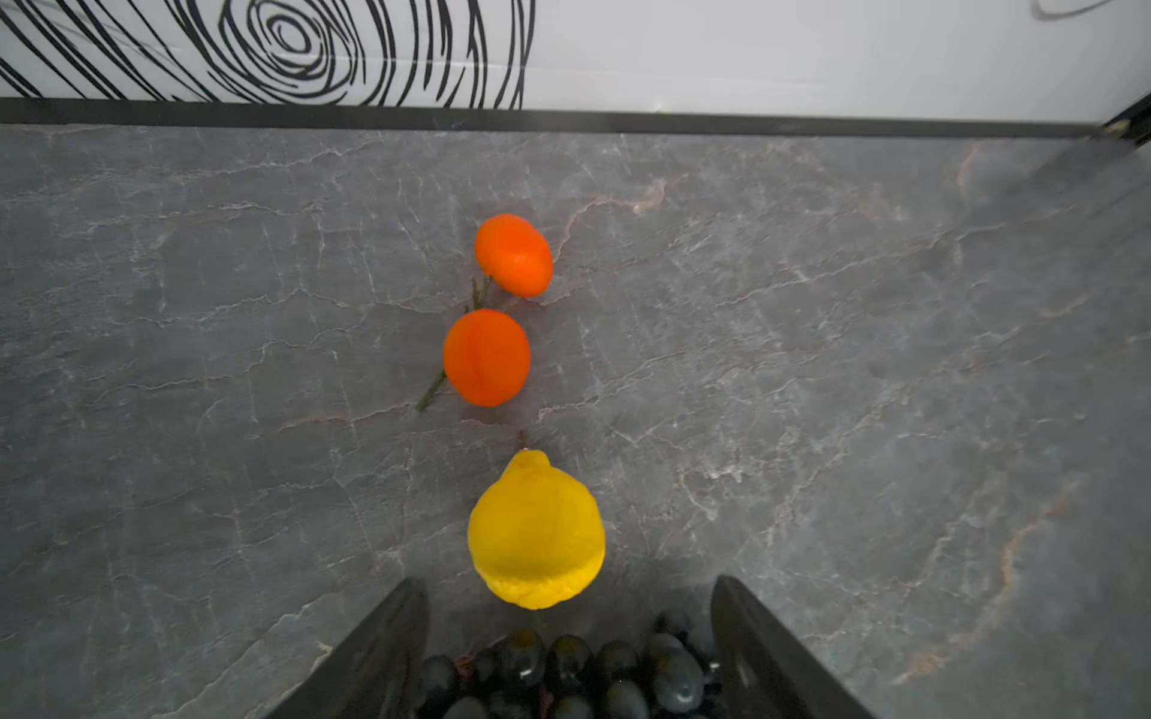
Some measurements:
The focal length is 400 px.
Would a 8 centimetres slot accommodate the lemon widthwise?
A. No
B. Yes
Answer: B
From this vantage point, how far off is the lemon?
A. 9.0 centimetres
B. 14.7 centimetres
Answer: B
